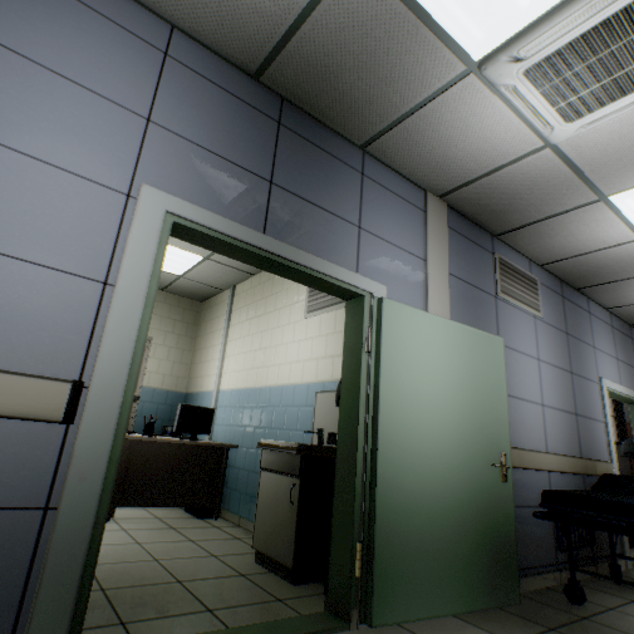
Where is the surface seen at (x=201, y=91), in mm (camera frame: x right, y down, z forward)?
(-716, -1396, 2404)

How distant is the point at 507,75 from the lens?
2495mm

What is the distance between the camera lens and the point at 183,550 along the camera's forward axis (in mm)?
3471

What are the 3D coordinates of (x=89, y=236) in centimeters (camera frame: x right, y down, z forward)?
(-109, -39, 185)

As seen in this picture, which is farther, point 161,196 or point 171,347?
point 171,347

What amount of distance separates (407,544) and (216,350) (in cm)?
447

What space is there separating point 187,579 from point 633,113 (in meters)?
4.40

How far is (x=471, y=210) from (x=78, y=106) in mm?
3392

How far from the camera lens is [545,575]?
149 inches

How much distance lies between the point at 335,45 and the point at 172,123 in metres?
1.10

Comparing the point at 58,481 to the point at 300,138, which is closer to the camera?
the point at 58,481

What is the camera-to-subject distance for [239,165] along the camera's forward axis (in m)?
2.48

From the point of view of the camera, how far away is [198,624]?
2.19 meters

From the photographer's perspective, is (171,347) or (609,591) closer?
(609,591)

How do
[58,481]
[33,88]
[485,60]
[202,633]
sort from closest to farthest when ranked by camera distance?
[58,481], [33,88], [202,633], [485,60]

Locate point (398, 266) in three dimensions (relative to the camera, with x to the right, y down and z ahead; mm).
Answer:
(657, -414, 3316)

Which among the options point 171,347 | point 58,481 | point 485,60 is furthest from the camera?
point 171,347

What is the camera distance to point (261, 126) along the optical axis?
8.73 ft

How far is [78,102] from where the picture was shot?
6.31 feet

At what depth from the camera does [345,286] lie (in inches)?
113

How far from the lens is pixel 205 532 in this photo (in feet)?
13.6

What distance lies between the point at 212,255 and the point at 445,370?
140 inches

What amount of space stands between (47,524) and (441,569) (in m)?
2.38
